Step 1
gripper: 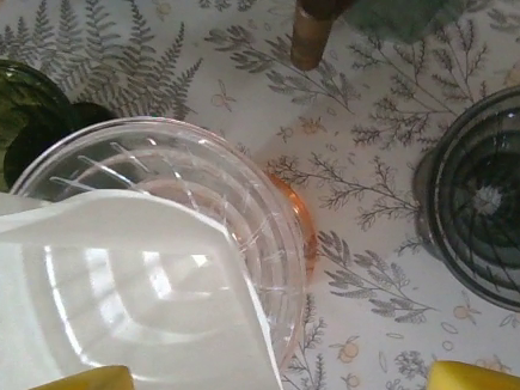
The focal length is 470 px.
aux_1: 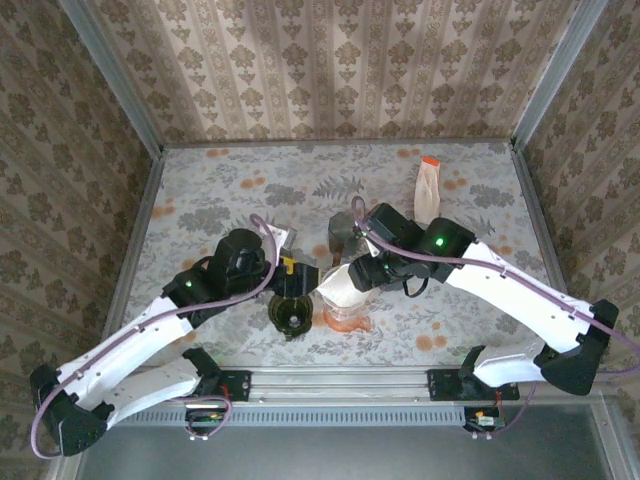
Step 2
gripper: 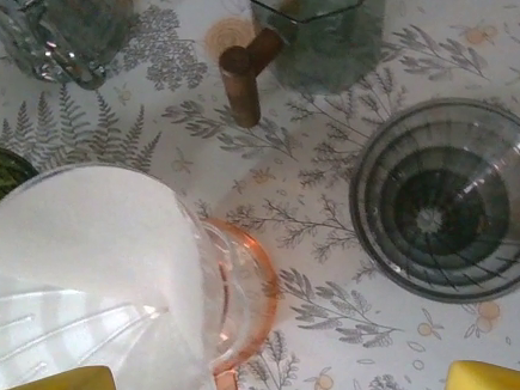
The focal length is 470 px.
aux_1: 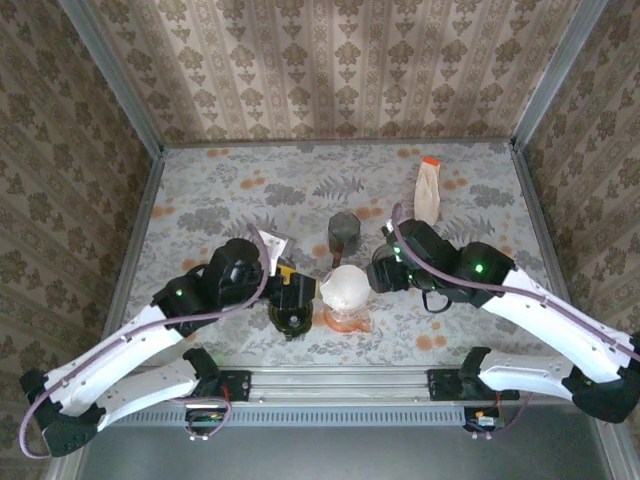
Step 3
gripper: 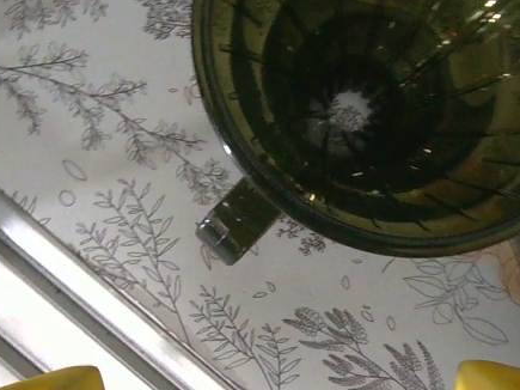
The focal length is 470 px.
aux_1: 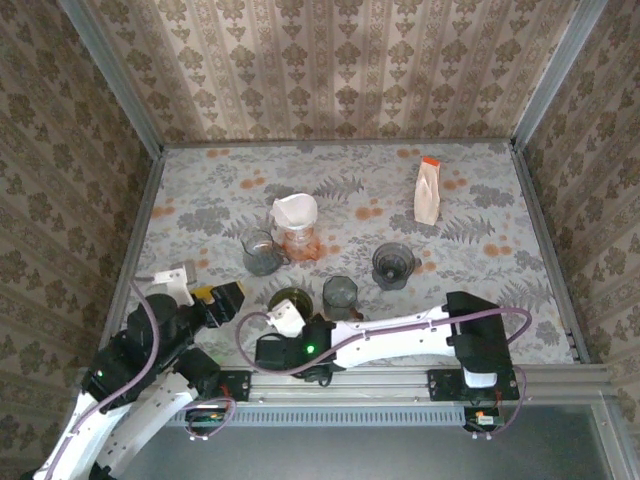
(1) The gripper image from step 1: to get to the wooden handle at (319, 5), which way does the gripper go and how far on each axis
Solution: 20 millimetres to the right, then 66 millimetres up, then 160 millimetres forward.
